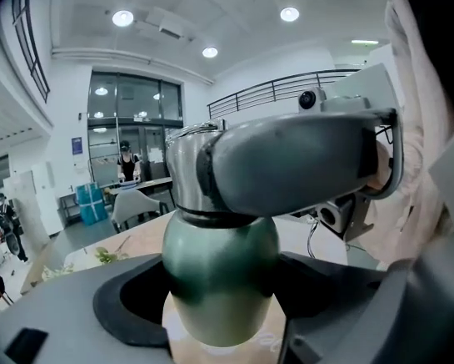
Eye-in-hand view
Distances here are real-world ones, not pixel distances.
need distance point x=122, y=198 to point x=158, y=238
1.00m
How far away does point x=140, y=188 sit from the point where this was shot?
1.54m
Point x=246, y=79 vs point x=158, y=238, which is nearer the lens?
point x=158, y=238
